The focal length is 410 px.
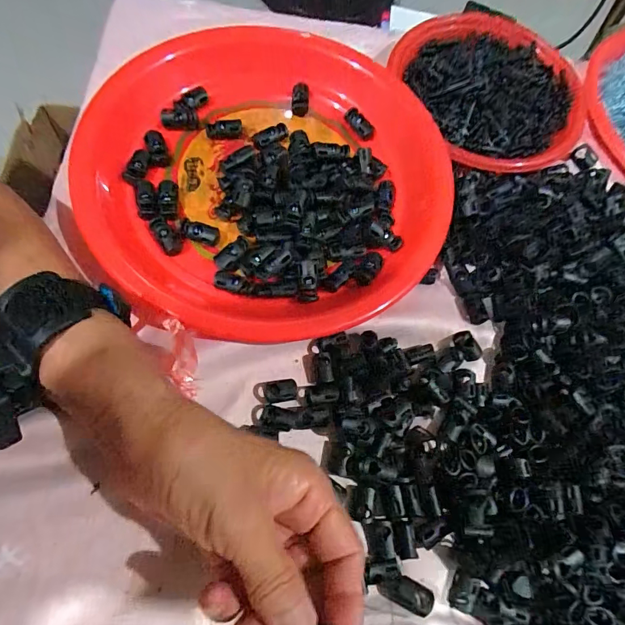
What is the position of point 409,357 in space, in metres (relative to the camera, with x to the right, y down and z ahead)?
(0.064, 0.031, 0.271)

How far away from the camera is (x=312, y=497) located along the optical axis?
19.1 centimetres

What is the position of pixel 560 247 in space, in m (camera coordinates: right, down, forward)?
(0.167, -0.043, 0.283)

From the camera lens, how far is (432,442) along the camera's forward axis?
0.248m

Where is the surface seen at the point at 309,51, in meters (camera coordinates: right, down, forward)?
(-0.003, -0.211, 0.347)

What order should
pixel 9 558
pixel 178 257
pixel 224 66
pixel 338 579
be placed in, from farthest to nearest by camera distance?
pixel 224 66
pixel 178 257
pixel 9 558
pixel 338 579

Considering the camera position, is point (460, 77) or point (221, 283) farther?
point (460, 77)

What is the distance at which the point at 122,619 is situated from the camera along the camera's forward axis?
19.7 cm

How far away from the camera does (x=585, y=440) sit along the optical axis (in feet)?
0.808

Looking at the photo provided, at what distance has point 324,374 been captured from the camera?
0.858ft

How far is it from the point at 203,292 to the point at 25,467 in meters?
0.144

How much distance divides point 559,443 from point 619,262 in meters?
0.123

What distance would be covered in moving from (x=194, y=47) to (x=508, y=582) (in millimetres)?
425

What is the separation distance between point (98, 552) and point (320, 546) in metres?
0.123

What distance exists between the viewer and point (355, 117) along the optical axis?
34.0 cm

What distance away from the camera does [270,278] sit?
0.277 m

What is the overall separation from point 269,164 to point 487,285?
0.579 feet

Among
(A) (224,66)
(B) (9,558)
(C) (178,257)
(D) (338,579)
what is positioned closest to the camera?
(D) (338,579)

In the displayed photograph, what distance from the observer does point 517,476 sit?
237mm

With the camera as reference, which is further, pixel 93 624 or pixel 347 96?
pixel 347 96

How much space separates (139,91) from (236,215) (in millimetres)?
124

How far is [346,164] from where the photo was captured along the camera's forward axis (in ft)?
1.028

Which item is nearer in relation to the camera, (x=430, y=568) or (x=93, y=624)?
(x=93, y=624)
